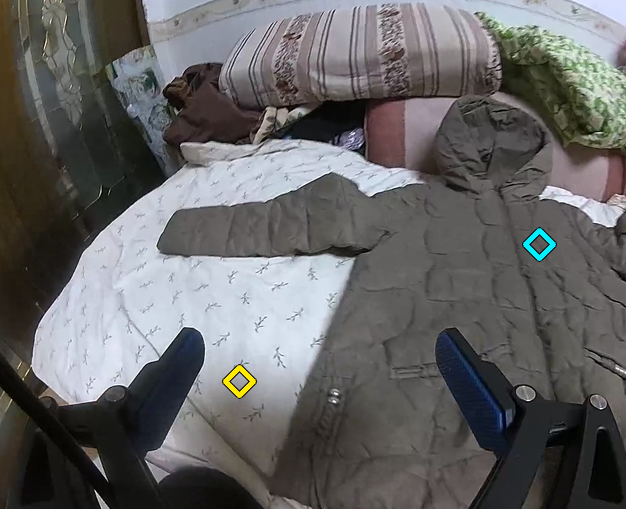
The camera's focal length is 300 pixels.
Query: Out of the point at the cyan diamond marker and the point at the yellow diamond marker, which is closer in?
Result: The point at the yellow diamond marker
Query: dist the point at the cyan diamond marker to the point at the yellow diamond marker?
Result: About 0.505 meters
